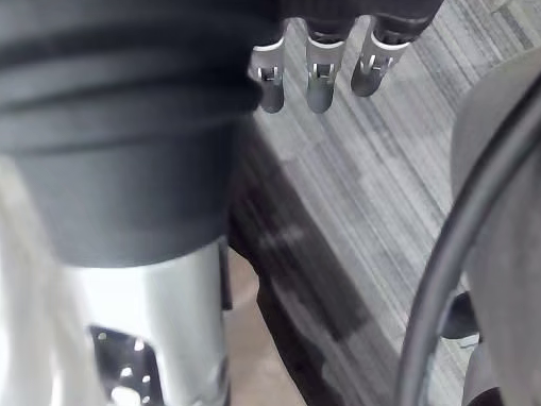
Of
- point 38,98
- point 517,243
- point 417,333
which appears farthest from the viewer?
point 517,243

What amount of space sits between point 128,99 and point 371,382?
2.395 ft

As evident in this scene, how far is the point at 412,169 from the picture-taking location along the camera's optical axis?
0.559 m

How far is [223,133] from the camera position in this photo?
0.048 metres

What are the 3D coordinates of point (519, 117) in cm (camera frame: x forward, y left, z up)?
(4.1, -3.3, 1.1)

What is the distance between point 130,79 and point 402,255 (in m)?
0.618

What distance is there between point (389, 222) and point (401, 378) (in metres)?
0.553

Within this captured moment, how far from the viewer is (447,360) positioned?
57.9 cm

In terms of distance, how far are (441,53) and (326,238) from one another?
0.383 meters

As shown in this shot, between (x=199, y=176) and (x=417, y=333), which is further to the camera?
(x=417, y=333)

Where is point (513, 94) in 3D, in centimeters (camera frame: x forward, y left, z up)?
(11.3, -8.8, 4.0)

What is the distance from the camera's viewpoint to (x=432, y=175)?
0.548 m

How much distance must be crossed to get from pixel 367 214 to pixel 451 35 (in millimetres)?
331

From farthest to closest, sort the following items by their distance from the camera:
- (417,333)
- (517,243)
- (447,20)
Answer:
(447,20) → (517,243) → (417,333)

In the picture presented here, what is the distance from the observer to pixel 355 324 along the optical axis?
0.640 metres

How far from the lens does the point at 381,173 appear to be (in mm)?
583

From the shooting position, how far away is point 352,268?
2.064 ft

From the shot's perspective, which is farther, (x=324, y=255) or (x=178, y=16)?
(x=324, y=255)

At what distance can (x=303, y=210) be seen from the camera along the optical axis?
0.648m

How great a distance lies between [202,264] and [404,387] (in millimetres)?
52

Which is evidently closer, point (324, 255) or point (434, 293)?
point (434, 293)

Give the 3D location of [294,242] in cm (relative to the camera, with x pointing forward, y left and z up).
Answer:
(65.5, -5.0, -8.1)

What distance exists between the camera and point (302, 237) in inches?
25.54
